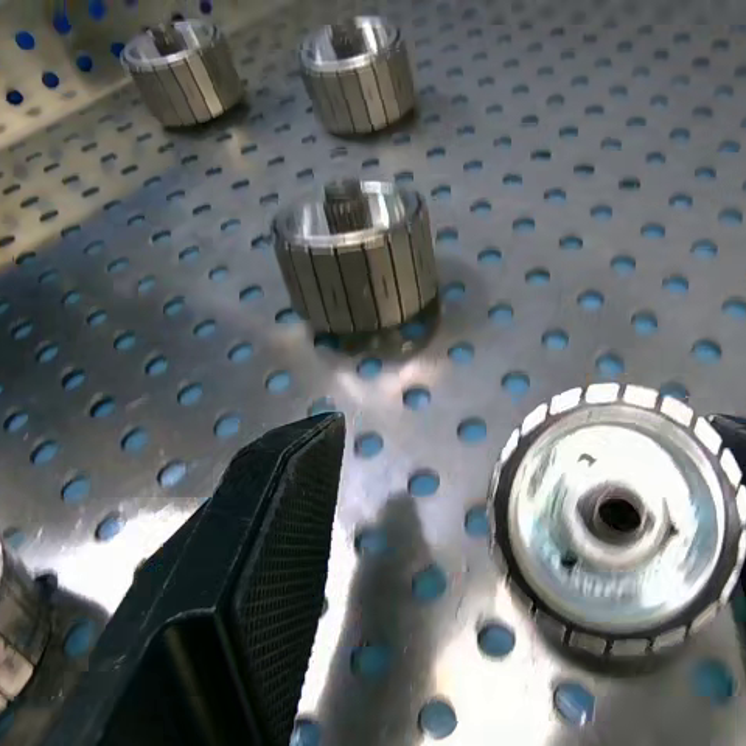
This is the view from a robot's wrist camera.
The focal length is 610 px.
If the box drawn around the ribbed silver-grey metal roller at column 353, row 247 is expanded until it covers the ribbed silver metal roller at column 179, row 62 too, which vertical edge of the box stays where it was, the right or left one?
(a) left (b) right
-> b
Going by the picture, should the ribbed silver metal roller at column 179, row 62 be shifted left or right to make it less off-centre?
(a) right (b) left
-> a
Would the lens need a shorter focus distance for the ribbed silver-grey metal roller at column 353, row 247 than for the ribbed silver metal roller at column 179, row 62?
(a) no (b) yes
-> b
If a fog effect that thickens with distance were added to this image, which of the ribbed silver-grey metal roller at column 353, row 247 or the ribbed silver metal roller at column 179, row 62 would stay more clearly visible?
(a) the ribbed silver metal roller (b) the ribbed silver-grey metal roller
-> b
